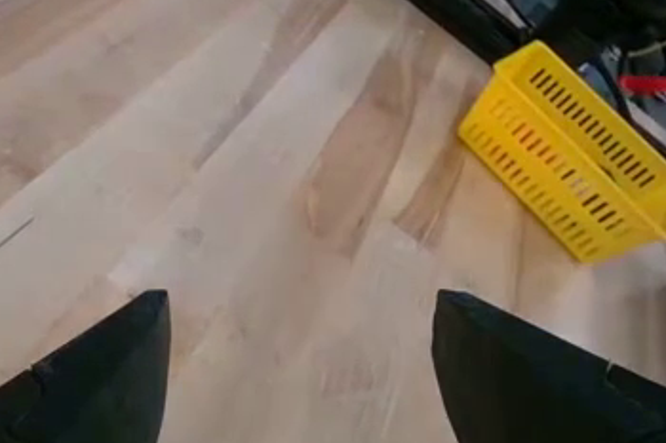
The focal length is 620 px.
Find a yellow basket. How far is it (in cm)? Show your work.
Location: (545, 132)
Endpoints: (492, 80), (653, 241)
Apparent size = sqrt((653 - 492)^2 + (241 - 80)^2) = 228 px
Actual size ≈ 13.9 cm
Distance = focal length * actual size / apparent size = 620 * 13.9 / 228 = 37.8 cm
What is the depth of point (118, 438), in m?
0.08
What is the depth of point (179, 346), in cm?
22.7
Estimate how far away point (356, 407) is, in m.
0.25
